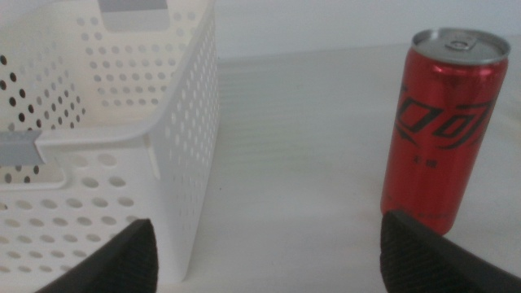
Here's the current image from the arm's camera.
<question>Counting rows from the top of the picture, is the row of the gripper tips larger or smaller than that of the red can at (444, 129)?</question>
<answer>Larger</answer>
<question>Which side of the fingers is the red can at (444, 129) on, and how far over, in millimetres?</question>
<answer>Right by 104 mm</answer>
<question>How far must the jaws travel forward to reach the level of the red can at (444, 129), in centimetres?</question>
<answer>Around 10.7 cm</answer>
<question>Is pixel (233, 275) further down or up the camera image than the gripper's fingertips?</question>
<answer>Down</answer>
